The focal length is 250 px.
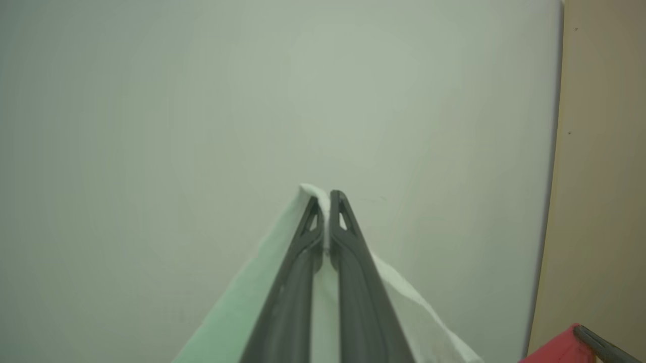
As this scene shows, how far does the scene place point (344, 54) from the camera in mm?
483

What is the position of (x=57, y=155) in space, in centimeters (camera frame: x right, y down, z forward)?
(-45.4, -6.5, 38.9)

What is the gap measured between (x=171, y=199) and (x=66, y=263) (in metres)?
0.201

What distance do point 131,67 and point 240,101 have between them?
0.195 m

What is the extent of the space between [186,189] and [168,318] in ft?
0.856

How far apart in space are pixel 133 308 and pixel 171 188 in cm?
23.9

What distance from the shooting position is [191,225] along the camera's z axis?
1.536ft

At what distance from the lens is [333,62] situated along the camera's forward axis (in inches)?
18.89

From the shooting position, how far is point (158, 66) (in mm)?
425

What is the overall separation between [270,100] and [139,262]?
1.304ft

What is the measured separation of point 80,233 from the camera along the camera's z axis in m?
0.408

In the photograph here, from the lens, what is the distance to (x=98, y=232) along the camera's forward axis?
42.1 centimetres

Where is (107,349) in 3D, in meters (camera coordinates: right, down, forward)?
(-0.398, 0.286, 0.423)

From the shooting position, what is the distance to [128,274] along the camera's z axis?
1.452 feet

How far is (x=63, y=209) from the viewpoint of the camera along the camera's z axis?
395 millimetres

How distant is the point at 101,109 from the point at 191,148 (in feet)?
0.528

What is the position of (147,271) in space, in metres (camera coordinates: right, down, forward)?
(-0.340, 0.151, 0.456)

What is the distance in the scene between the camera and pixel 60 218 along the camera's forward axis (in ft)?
1.293
